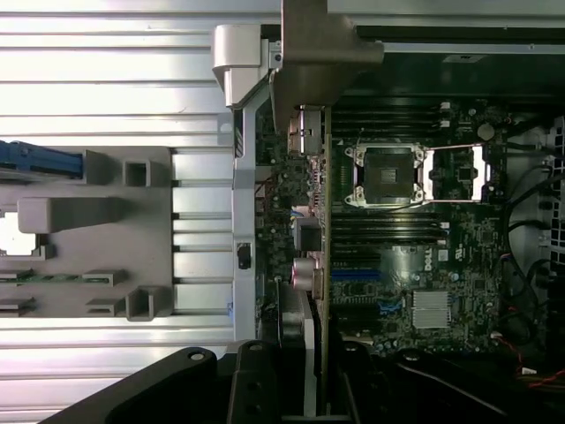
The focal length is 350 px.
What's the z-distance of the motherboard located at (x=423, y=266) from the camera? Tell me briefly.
Roughly 41.2 cm.
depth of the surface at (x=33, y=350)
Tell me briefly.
The depth is 42.7 cm.
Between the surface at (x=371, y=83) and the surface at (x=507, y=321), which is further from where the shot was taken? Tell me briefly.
The surface at (x=507, y=321) is farther.
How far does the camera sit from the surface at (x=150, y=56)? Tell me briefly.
Somewhere near 41.1 cm.
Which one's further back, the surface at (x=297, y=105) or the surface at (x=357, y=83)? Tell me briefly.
Probably the surface at (x=357, y=83).
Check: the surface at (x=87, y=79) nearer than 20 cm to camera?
no
